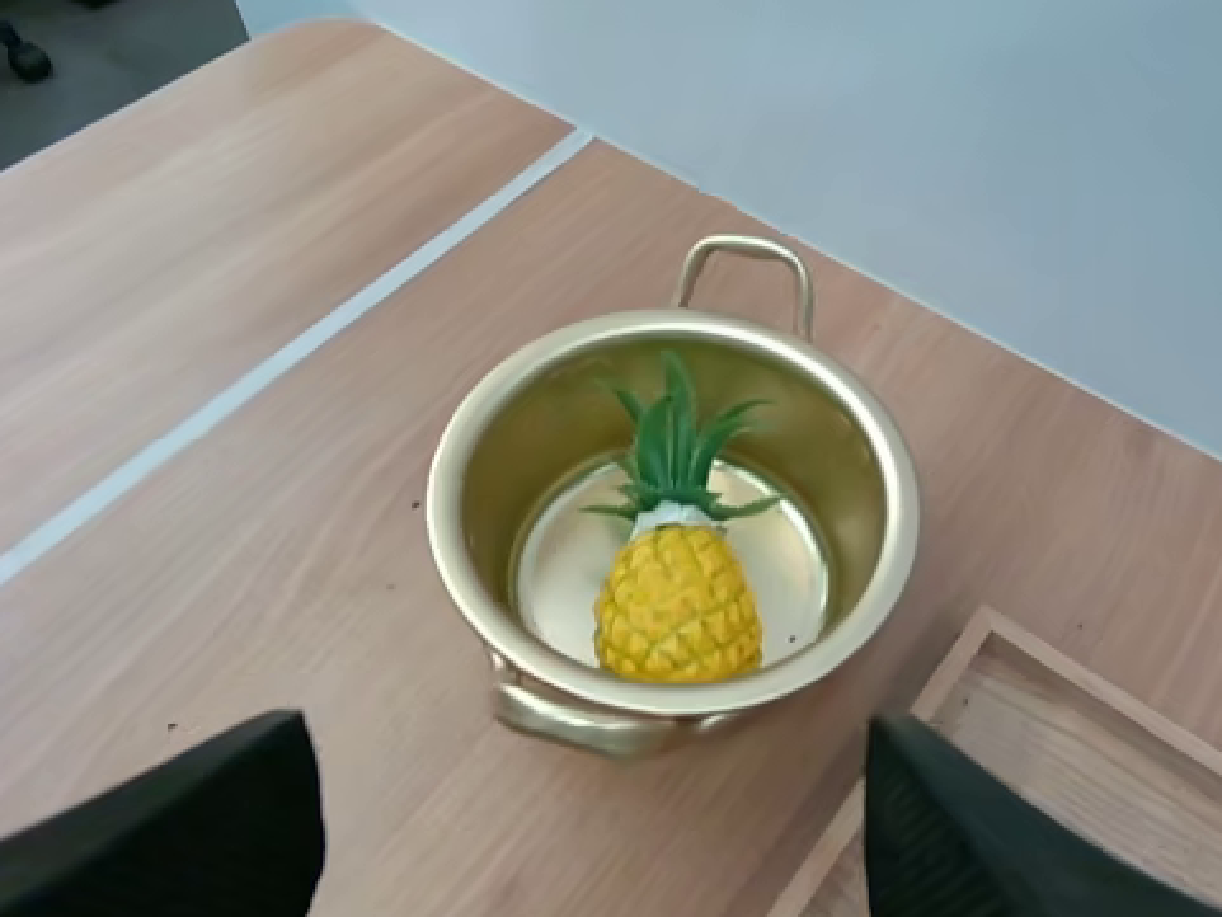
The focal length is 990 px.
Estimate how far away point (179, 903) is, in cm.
8.7
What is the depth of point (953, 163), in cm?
42.3
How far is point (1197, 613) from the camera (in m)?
0.395
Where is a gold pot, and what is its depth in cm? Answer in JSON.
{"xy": [529, 443], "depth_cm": 37.8}
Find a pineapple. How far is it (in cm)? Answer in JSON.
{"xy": [677, 613], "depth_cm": 32.0}
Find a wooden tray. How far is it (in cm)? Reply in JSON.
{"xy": [1083, 748], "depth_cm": 35.1}
